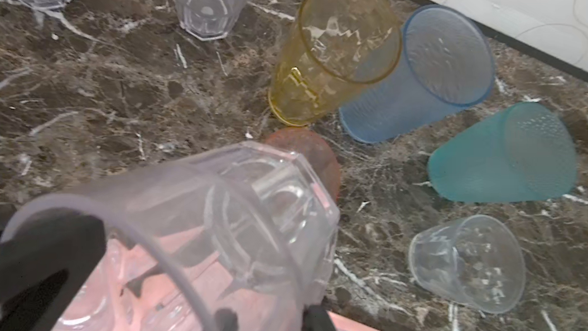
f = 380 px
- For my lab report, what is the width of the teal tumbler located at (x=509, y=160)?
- approx. 0.076 metres
